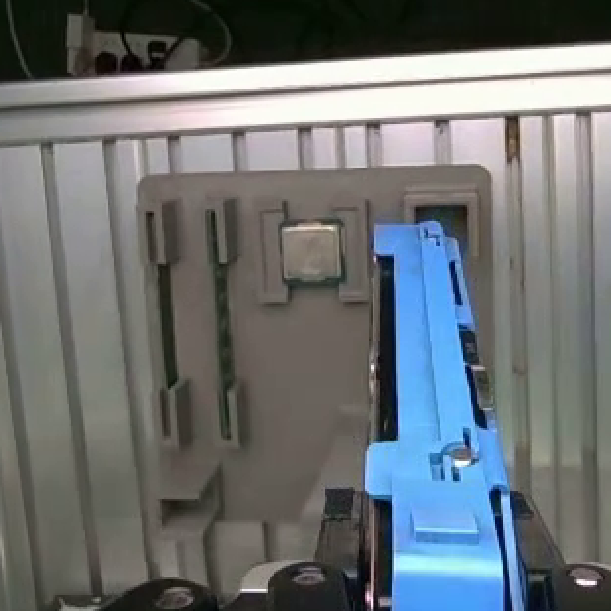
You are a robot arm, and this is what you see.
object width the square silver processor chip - 35 mm
